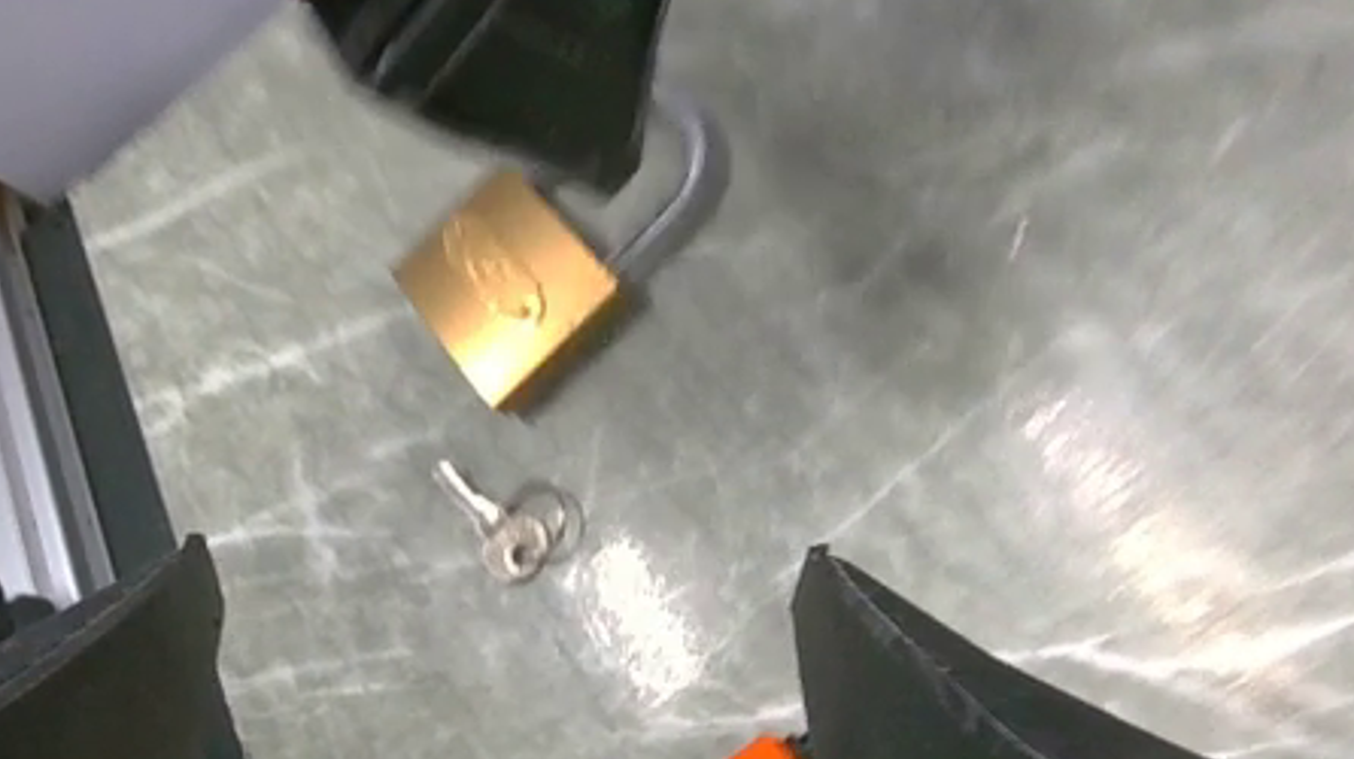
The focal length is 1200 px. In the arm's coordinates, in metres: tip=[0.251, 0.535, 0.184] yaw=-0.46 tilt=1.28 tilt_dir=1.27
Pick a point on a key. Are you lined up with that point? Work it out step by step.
Key: at (517, 544)
Going straight down, the gripper lands at: (847, 731)
Error right in the image ≈ -0.088 m
Error up in the image ≈ 0.057 m
Image right, in the arm's axes = (cos(yaw), sin(yaw)) = (cos(-0.46), sin(-0.46)) = (0.896, -0.444)
Image up, in the arm's axes = (-sin(yaw), cos(yaw)) = (0.444, 0.896)
Move = error right × image right + error up × image up = -0.088 × (0.896, -0.444) + 0.057 × (0.444, 0.896) = (-0.054, 0.090) m
New position = tip + move = (0.251, 0.535) + (-0.054, 0.090) = (0.197, 0.625) m
Length of the move = √((-0.054)² + 0.090²) = 0.105 m
Lined up (within 0.02 m)? 0.105 ≥ 0.02, so no
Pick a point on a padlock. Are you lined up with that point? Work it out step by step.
Padlock: at (505, 280)
Going straight down, the gripper lands at: (847, 731)
Error right in the image ≈ -0.082 m
Error up in the image ≈ 0.130 m
Image right, in the arm's axes = (cos(yaw), sin(yaw)) = (cos(-0.46), sin(-0.46)) = (0.896, -0.444)
Image up, in the arm's axes = (-sin(yaw), cos(yaw)) = (0.444, 0.896)
Move = error right × image right + error up × image up = -0.082 × (0.896, -0.444) + 0.130 × (0.444, 0.896) = (-0.016, 0.153) m
New position = tip + move = (0.251, 0.535) + (-0.016, 0.153) = (0.235, 0.688) m
Length of the move = √((-0.016)² + 0.153²) = 0.154 m
Lined up (within 0.02 m)? 0.154 ≥ 0.02, so no
